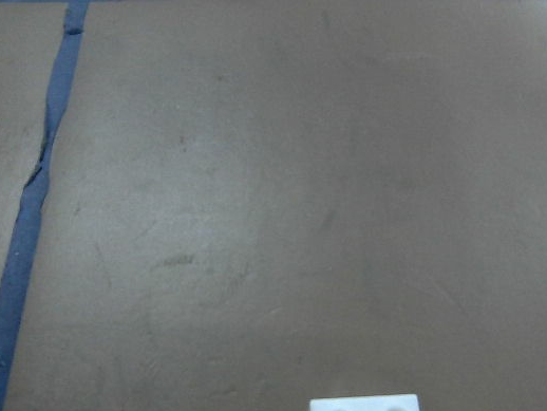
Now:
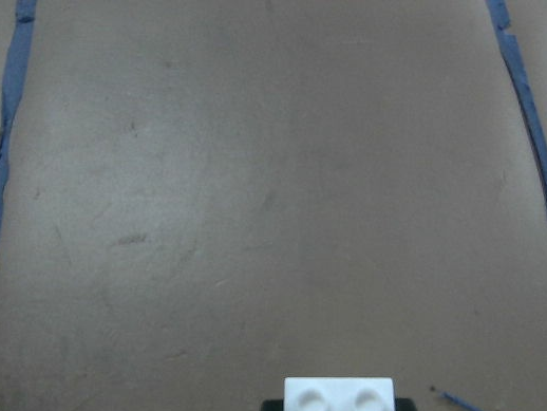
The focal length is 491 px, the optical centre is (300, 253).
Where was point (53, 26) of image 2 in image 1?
[102, 39]
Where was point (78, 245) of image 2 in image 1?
[120, 265]
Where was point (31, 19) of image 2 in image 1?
[79, 31]
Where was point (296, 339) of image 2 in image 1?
[360, 378]
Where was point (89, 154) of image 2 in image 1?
[134, 169]
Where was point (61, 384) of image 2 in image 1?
out of view
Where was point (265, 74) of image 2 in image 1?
[323, 88]
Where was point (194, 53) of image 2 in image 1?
[248, 66]
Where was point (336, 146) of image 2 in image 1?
[401, 164]
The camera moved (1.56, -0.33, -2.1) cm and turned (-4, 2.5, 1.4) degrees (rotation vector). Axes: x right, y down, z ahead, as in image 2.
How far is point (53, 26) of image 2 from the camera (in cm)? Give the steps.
Same point in image 1: (102, 39)
Lens distortion: small
Without the rotation = (102, 39) rotated by (4, -2.5, -1.4) degrees = (63, -2)
Shift in y = -2 - 26 = -28 px
Pixels from centre = -2 - 253 = -255 px
Depth = (focal length * move down - pixels from centre * move ahead) / shift = (491 * (-0.33) - (-255) * (-2.1)) / (-28) = (-162.03 - 535.5) / (-28) = -697.53 / (-28) = 24.9 cm
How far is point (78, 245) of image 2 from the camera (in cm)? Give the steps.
Same point in image 1: (120, 265)
Lens distortion: small
Without the rotation = (120, 265) rotated by (4, -2.5, -1.4) degrees = (95, 235)
Shift in x = 95 - 78 = 17 px
Pixels from centre = 95 - 300 = -205 px
Depth = (focal length * move right - pixels from centre * move ahead) / shift = (491 * 1.56 - (-205) * (-2.1)) / 17 = (765.96 - 430.5) / 17 = 335.46 / 17 = 19.7 cm
